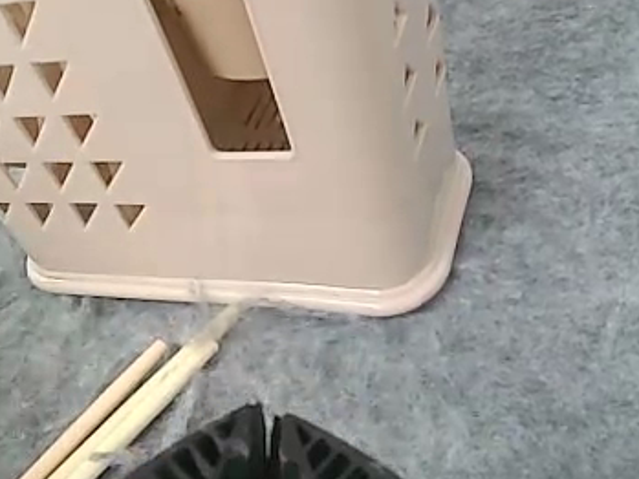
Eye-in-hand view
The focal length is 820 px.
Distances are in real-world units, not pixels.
The spot at pixel [638, 128] and the spot at pixel [41, 278] sit about 20.0 centimetres from each other.
When the spot at pixel [312, 340] and the spot at pixel [41, 278] are compared by camera distance, the farther is the spot at pixel [41, 278].
Between the spot at pixel [482, 245] and the spot at pixel [312, 340], the distance is 5.8 centimetres.
As the crow flies, the spot at pixel [35, 428] to the spot at pixel [180, 401] is 4.5 centimetres.
The camera sees the spot at pixel [35, 428] at a depth of 24.1 centimetres.
The camera is separated from the spot at pixel [180, 401] by 23.4 centimetres.
The distance between the lens and the spot at pixel [482, 245] is 24.6 centimetres.
Seen from the camera, the spot at pixel [566, 260] lies at a depth of 23.5 centimetres.
